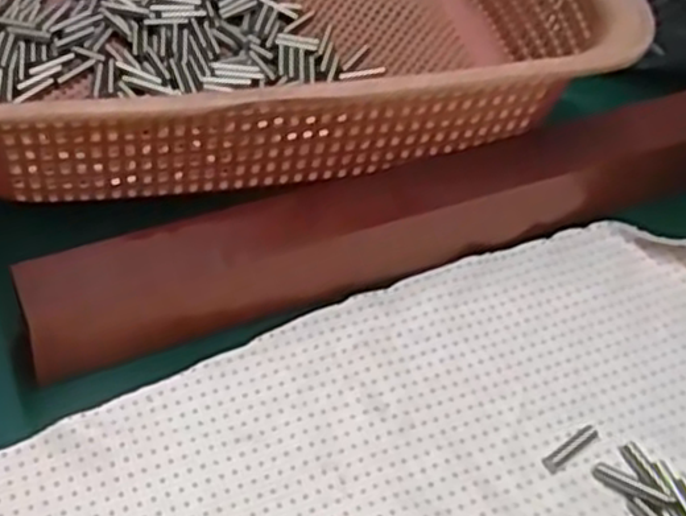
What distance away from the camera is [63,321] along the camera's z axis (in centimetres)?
29.3

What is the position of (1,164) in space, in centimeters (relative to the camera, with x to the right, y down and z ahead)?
(-12.6, -3.4, 31.3)

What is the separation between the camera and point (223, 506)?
0.936ft

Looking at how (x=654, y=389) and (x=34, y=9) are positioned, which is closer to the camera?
(x=654, y=389)

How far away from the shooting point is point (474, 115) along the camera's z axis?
35.1 centimetres

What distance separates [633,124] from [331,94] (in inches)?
5.58

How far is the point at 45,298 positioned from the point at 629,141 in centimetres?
23.7

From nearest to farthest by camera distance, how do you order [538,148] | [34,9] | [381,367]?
[381,367], [538,148], [34,9]

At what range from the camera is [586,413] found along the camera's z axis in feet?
1.093

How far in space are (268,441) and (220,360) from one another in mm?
35

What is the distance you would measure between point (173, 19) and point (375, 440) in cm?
23.6

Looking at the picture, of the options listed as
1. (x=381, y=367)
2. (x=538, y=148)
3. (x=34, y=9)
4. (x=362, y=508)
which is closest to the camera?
(x=362, y=508)

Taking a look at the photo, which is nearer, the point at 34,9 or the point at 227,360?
the point at 227,360

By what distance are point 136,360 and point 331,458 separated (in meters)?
0.074

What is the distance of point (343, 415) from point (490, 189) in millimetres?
101

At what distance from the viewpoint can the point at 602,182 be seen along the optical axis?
380 mm

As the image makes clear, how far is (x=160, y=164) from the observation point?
32.9 centimetres

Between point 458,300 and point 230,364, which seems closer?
point 230,364

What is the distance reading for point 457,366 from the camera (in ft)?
1.105

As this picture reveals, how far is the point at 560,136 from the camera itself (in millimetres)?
369

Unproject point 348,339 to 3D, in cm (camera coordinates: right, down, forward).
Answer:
(0.1, 3.0, 33.4)

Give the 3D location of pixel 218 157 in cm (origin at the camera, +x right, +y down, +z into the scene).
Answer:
(-4.8, -3.8, 33.5)

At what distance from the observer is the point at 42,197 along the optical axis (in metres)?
0.333
